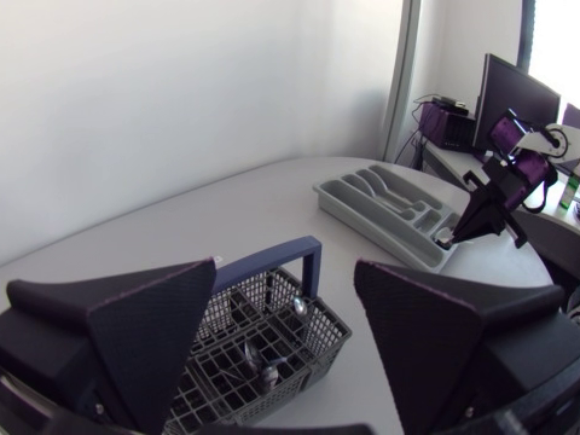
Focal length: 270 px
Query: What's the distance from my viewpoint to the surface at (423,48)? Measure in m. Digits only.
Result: 1.420
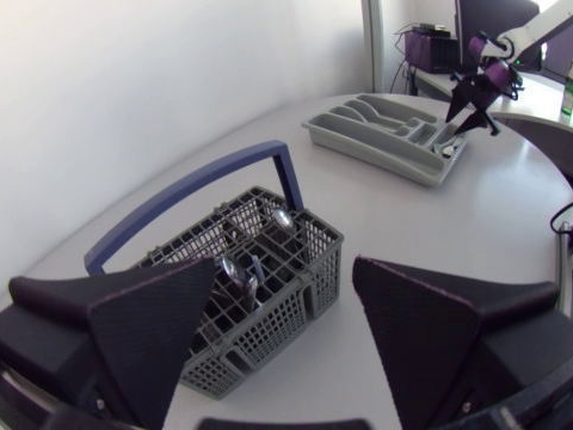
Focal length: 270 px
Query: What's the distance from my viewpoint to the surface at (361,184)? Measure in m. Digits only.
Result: 0.516
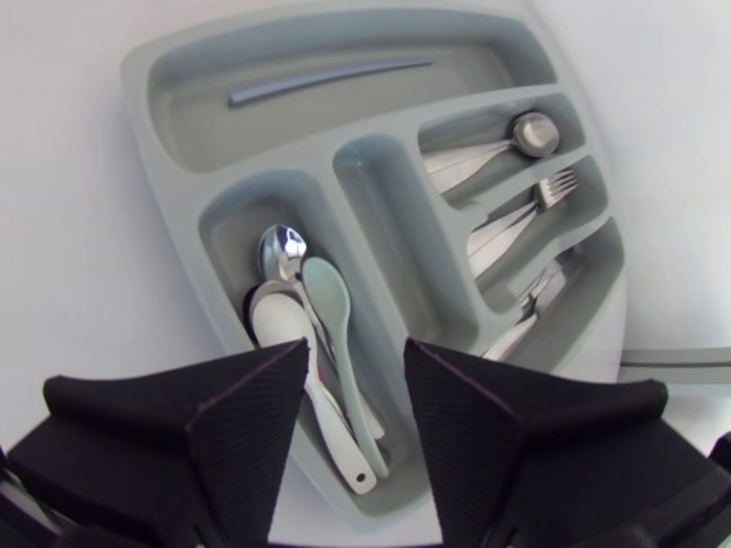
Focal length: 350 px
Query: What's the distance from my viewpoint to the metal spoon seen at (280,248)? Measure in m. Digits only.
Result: 0.159
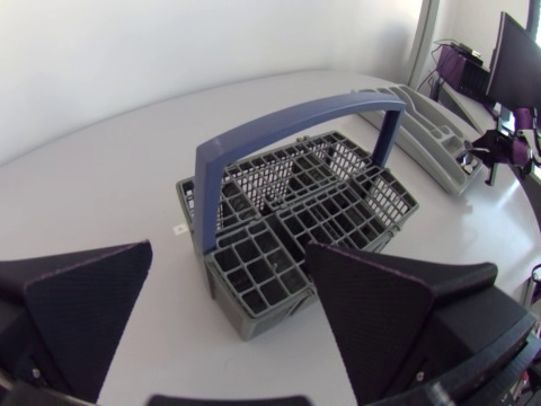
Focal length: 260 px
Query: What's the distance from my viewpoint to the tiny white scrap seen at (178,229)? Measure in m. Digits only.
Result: 0.336
